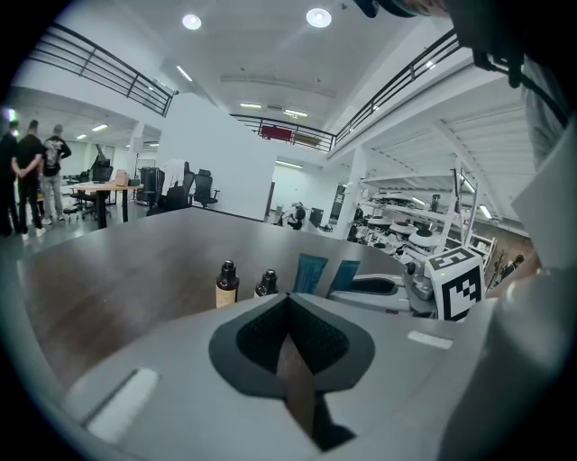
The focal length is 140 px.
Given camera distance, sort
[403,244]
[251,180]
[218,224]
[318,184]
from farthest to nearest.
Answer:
[318,184], [251,180], [403,244], [218,224]

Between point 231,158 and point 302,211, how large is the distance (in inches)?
93.74

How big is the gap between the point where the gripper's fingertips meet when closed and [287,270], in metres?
0.220

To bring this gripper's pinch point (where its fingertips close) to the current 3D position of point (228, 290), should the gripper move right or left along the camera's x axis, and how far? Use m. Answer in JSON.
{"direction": "left", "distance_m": 0.081}

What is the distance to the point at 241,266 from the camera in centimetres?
29.2

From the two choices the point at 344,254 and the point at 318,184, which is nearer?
the point at 344,254

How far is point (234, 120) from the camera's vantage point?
116.97 inches

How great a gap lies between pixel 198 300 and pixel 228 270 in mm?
86

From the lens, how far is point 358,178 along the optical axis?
8.216ft

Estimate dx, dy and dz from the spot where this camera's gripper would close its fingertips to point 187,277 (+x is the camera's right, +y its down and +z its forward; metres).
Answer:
(-0.188, 0.036, 0.096)

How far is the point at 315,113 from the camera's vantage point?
6033 millimetres

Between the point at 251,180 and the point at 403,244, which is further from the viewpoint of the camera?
the point at 251,180

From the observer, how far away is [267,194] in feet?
11.838

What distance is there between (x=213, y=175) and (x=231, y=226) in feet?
11.691

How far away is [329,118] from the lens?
5767 millimetres

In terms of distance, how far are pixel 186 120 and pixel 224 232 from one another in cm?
470.1

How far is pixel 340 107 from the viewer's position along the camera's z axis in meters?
4.386

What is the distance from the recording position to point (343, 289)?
181 mm

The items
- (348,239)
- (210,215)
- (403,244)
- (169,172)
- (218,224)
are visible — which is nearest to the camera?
(218,224)

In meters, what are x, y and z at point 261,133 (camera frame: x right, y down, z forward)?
(-0.986, -3.611, 4.535)

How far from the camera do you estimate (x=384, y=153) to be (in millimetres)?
2752

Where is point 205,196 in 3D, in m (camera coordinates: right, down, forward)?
(-2.190, -0.848, 3.288)

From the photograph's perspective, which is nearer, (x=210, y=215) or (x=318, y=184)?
(x=210, y=215)

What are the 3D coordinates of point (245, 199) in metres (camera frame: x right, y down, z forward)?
(-1.121, -0.787, 3.575)

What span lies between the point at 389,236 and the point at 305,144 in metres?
4.838

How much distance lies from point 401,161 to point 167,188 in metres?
5.003

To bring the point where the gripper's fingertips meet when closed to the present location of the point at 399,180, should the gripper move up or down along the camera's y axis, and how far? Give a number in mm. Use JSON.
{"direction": "up", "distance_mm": 726}
